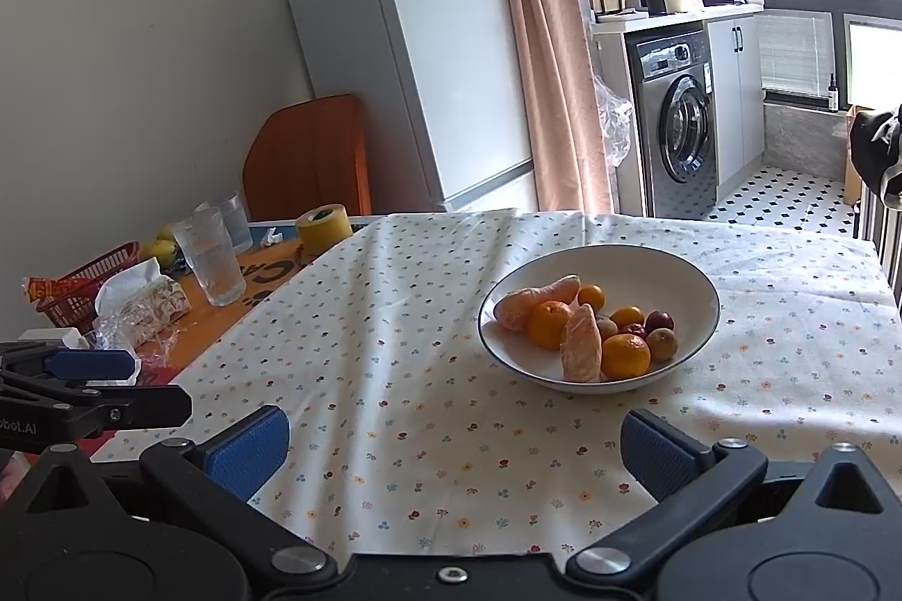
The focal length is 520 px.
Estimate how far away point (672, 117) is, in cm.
175.9
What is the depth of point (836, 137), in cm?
206.4
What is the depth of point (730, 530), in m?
0.057
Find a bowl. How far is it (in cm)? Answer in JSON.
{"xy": [647, 277], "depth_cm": 46.6}
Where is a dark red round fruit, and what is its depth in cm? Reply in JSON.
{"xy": [659, 321], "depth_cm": 40.4}
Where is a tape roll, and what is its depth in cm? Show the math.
Pixel: (323, 227)
Edge pixels: (302, 240), (347, 213)
Apparent size = sqrt((347 - 302)^2 + (240 - 213)^2) = 52 px
Actual size: about 7.9 cm
Depth = focal length * actual size / apparent size = 520 * 7.9 / 52 = 79.0 cm
